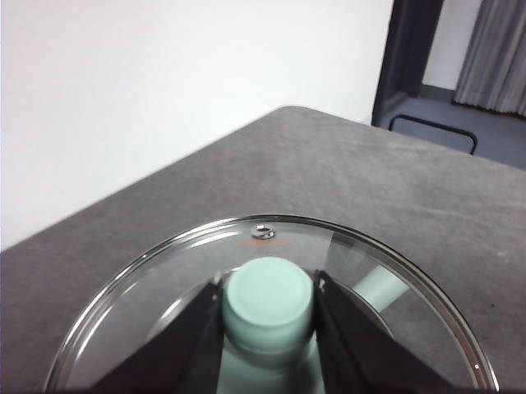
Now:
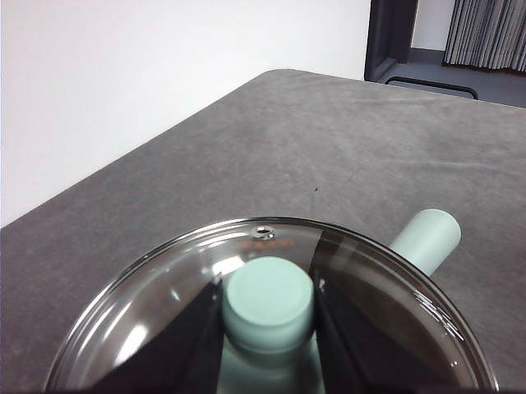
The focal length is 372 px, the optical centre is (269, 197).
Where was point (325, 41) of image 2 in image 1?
[337, 81]
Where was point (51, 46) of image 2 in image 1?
[106, 82]
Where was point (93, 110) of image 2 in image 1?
[131, 135]
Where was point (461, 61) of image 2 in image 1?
[470, 102]
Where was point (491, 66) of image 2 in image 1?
[499, 110]
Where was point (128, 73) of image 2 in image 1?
[164, 105]
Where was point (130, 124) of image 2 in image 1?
[160, 147]
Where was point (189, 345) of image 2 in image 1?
on the gripper
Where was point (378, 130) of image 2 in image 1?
[373, 173]
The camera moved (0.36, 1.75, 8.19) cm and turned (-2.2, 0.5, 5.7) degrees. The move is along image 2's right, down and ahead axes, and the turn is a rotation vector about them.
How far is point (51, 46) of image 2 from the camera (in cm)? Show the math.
In image 1: (106, 82)
Lens distortion: small
Without the rotation = (106, 82) rotated by (2.2, -0.5, -5.7) degrees = (89, 83)
Disparity in x = 89 − 51 = 38 px
Pixels from centre = 89 − 269 = -180 px
Depth = (focal length × move right − pixels from centre × move ahead) ÷ disparity = (372 × 0.36 − (-180) × 8.19) ÷ 38 = (133.92 − (-1474.2)) ÷ 38 = 1608.12 ÷ 38 = 42.3 cm
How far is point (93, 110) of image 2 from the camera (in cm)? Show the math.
In image 1: (131, 135)
Lens distortion: small
Without the rotation = (131, 135) rotated by (2.2, -0.5, -5.7) degrees = (120, 134)
Disparity in x = 120 − 93 = 27 px
Pixels from centre = 120 − 269 = -149 px
Depth = (focal length × move right − pixels from centre × move ahead) ÷ disparity = (372 × 0.36 − (-149) × 8.19) ÷ 27 = (133.92 − (-1220.31)) ÷ 27 = 1354.23 ÷ 27 = 50.2 cm
